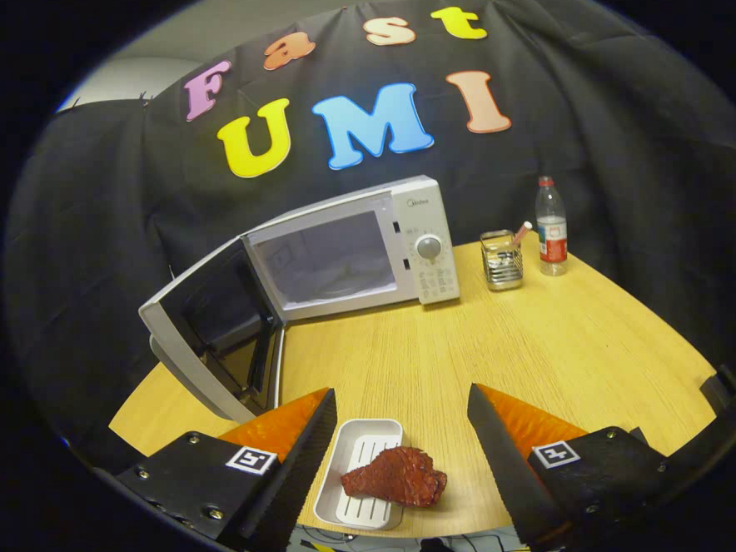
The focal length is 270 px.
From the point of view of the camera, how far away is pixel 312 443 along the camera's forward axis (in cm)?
9.2

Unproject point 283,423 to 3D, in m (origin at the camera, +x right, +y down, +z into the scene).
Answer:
(-0.039, 0.072, 0.099)

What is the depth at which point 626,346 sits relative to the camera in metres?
0.222

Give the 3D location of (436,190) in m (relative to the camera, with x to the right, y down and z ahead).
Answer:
(0.101, -0.151, 0.389)

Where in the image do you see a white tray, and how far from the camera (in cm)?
(360, 449), 24.0 cm

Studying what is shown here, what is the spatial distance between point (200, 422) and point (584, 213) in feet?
3.754

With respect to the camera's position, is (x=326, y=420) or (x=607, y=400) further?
(x=607, y=400)

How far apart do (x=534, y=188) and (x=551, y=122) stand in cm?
28.0

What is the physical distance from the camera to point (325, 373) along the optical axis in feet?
1.297

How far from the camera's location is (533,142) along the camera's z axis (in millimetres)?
667

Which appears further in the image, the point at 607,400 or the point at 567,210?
the point at 567,210

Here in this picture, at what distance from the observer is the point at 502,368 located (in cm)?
29.1

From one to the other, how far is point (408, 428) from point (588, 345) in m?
0.260

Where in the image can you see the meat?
(395,476)

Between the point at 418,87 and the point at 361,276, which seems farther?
the point at 418,87

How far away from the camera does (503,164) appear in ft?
2.383

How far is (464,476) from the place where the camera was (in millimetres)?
170

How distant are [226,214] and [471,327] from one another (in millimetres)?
951

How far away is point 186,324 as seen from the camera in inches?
9.36
